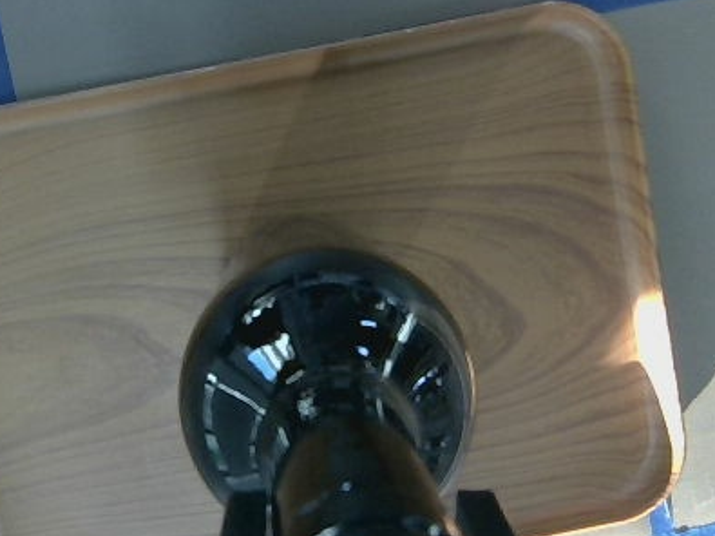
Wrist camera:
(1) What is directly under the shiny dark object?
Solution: A brown tray
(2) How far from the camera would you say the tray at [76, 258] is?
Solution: 34.4cm.
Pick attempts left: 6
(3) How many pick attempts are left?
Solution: There are 6 pick attempts left.
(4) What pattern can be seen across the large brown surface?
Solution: Wavy wood grain
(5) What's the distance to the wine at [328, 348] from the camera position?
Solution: 19.6cm.
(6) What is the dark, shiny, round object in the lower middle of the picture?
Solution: It looks like a dark bottle seen from above.
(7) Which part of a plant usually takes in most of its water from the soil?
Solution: The roots take in most of a plant's water from the soil.
